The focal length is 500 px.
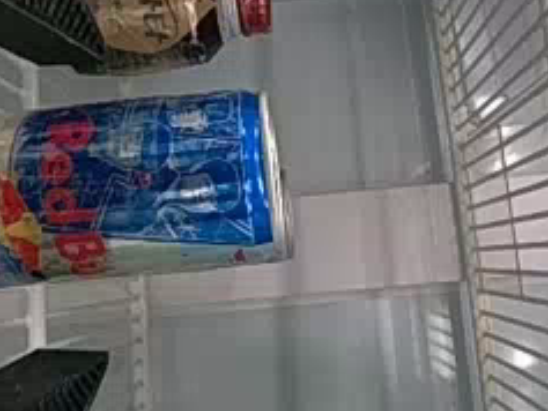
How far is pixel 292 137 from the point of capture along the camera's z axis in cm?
45.2

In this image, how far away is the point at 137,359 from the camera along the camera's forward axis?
417 millimetres

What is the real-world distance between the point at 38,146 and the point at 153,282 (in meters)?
0.309

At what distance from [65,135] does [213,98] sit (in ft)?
0.135

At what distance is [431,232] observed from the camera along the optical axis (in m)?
0.419

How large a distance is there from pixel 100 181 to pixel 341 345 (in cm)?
34.0

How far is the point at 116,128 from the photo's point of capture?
13.6 cm

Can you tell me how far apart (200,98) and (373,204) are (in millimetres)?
303

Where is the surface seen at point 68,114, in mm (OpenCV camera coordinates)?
(-58, -26, 143)

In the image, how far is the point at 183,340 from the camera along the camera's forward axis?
436mm

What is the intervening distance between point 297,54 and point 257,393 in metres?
0.304

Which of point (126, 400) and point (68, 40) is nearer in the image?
point (68, 40)

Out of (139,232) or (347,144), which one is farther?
(347,144)

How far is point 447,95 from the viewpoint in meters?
0.426

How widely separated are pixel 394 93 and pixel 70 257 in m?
0.370

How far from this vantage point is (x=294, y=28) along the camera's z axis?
0.461 m

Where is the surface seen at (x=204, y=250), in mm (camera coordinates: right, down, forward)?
(-19, 12, 138)

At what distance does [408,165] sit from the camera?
0.441m

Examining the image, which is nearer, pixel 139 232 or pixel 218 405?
pixel 139 232

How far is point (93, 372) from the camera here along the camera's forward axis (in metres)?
0.160

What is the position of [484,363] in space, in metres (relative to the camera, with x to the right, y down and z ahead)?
(0.168, 0.127, 0.394)
